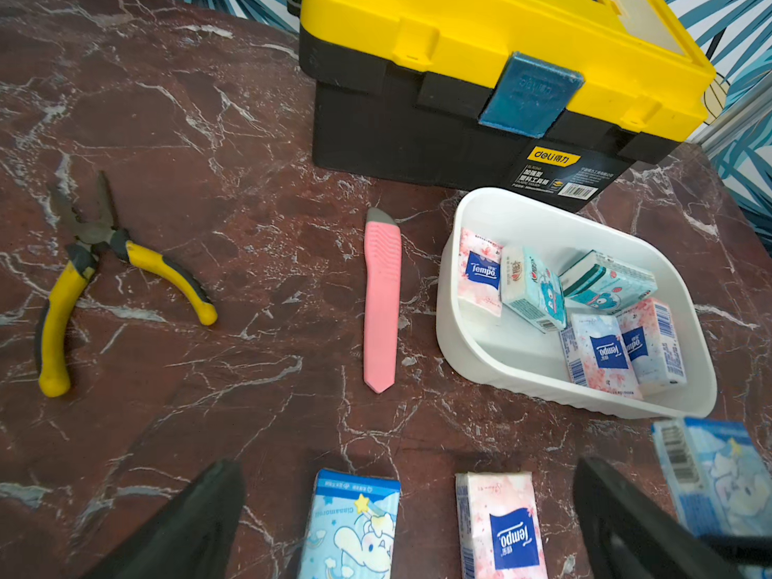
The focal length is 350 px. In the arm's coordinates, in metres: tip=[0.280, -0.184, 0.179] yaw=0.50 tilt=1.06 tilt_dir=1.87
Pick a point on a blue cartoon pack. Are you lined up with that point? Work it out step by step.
Blue cartoon pack: pixel (353, 509)
Where the gripper would land, going straight down: (324, 489)
Error right in the image ≈ 0.018 m
Error up in the image ≈ -0.009 m
Image right, in the arm's axes = (cos(yaw), sin(yaw)) = (cos(0.50), sin(0.50)) = (0.878, 0.479)
Image up, in the arm's axes = (-sin(yaw), cos(yaw)) = (-0.479, 0.878)
Move = error right · image right + error up · image up = 0.018 · (0.878, 0.479) + (-0.009) · (-0.479, 0.878) = (0.020, 0.001) m
New position = tip + move = (0.280, -0.184) + (0.020, 0.001) = (0.300, -0.183) m
Distance to move = √(0.020² + 0.001²) = 0.02002 m
Lined up (within 0.02 m)? 0.02002 ≥ 0.02, so no
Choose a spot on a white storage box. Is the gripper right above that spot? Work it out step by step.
White storage box: pixel (560, 231)
Where the gripper would land, going straight down: (324, 489)
Error right in the image ≈ 0.202 m
Error up in the image ≈ 0.211 m
Image right, in the arm's axes = (cos(yaw), sin(yaw)) = (cos(0.50), sin(0.50)) = (0.878, 0.479)
Image up, in the arm's axes = (-sin(yaw), cos(yaw)) = (-0.479, 0.878)
Move = error right · image right + error up · image up = 0.202 · (0.878, 0.479) + 0.211 · (-0.479, 0.878) = (0.076, 0.282) m
New position = tip + move = (0.280, -0.184) + (0.076, 0.282) = (0.356, 0.098) m
Distance to move = √(0.076² + 0.282²) = 0.292 m
Lined up (within 0.02 m)? 0.292 ≥ 0.02, so no
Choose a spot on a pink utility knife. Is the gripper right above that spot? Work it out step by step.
Pink utility knife: pixel (382, 242)
Where the gripper would land, going straight down: (324, 489)
Error right in the image ≈ 0.030 m
Error up in the image ≈ 0.182 m
Image right, in the arm's axes = (cos(yaw), sin(yaw)) = (cos(0.50), sin(0.50)) = (0.878, 0.479)
Image up, in the arm's axes = (-sin(yaw), cos(yaw)) = (-0.479, 0.878)
Move = error right · image right + error up · image up = 0.030 · (0.878, 0.479) + 0.182 · (-0.479, 0.878) = (-0.061, 0.174) m
New position = tip + move = (0.280, -0.184) + (-0.061, 0.174) = (0.219, -0.010) m
Distance to move = √((-0.061)² + 0.174²) = 0.184 m
Lined up (within 0.02 m)? 0.184 ≥ 0.02, so no
